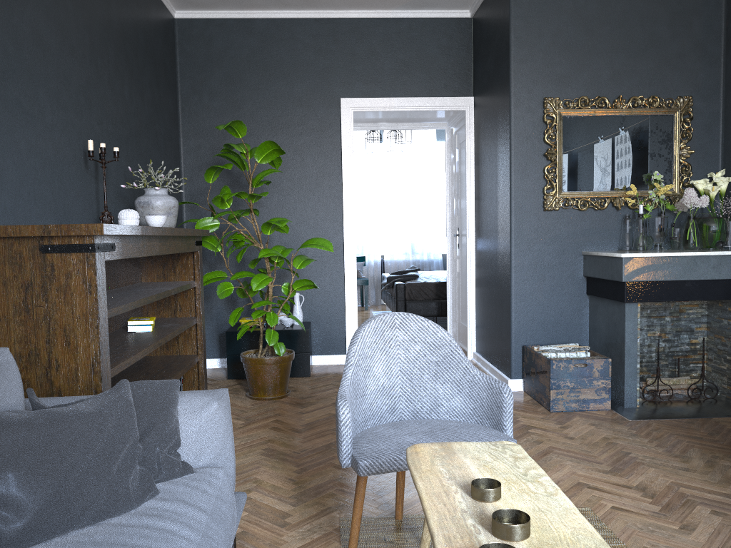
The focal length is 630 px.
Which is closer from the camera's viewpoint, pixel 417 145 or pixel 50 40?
pixel 50 40

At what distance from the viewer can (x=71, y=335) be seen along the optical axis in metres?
2.25

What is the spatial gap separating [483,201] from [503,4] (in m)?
1.47

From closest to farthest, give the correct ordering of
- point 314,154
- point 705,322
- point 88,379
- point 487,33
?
point 88,379
point 705,322
point 487,33
point 314,154

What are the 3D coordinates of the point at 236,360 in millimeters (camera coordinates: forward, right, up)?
(4968, -1011, -601)

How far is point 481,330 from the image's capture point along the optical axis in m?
5.34

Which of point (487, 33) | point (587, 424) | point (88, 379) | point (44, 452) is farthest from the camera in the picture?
point (487, 33)

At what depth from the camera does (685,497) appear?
103 inches

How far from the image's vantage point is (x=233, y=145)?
4.43 m

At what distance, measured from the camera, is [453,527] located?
3.98 feet

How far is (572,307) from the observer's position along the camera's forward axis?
4459 millimetres

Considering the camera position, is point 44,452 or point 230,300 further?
point 230,300

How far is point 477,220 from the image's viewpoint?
17.7ft

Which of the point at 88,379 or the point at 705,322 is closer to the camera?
the point at 88,379

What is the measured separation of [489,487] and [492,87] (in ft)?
13.1

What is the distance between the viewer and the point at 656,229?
4.22m

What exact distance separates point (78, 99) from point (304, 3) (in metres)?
2.53

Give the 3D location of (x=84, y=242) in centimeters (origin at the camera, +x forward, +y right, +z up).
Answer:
(223, -99, 15)

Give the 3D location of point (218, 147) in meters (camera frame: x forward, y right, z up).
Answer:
(5.35, -1.25, 1.16)

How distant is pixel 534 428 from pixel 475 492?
2.40 metres

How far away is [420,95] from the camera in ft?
17.8

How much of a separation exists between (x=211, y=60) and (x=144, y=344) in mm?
3160

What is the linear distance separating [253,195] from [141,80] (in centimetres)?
108
